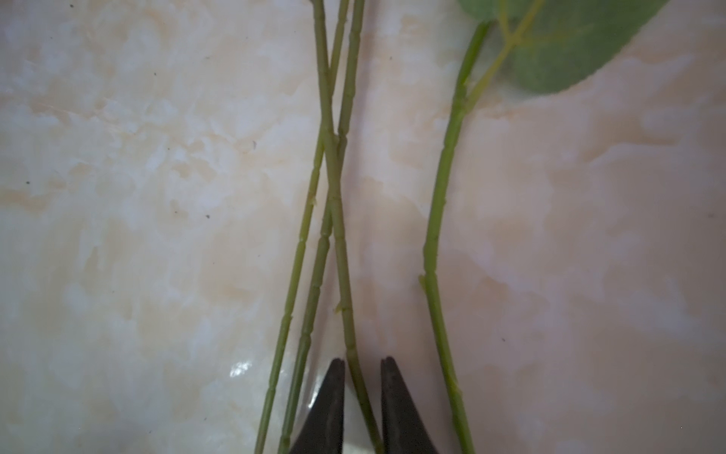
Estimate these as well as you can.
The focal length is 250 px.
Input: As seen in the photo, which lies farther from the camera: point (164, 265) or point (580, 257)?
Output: point (164, 265)
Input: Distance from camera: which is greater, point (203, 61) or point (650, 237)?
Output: point (203, 61)
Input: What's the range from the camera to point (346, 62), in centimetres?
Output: 10.6 cm
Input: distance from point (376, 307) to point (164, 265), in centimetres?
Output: 10.2 cm
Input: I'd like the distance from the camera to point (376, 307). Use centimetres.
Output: 9.9 cm
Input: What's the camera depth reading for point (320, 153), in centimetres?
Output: 10.6 cm
